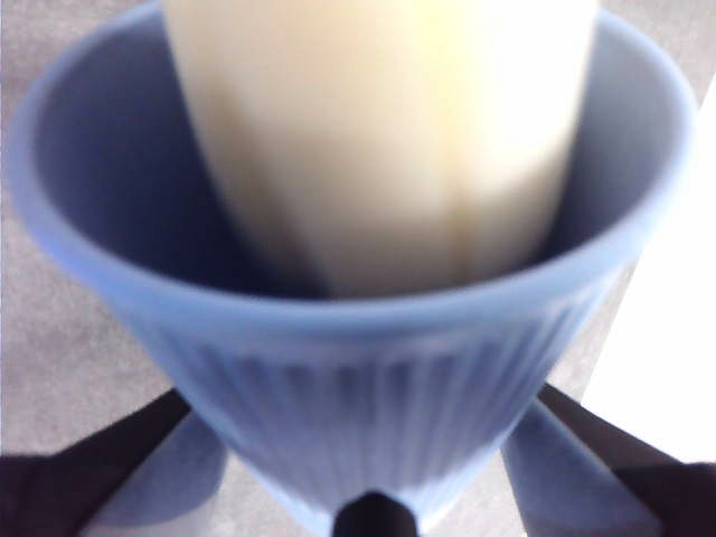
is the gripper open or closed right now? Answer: it's partly open, with its fingers apart on either side of the cup.
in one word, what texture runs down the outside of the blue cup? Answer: ridges
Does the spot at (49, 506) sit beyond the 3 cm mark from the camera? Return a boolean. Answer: true
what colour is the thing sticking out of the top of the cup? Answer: it's a pale cream colour.
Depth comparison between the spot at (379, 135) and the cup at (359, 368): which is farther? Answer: spot at (379, 135)
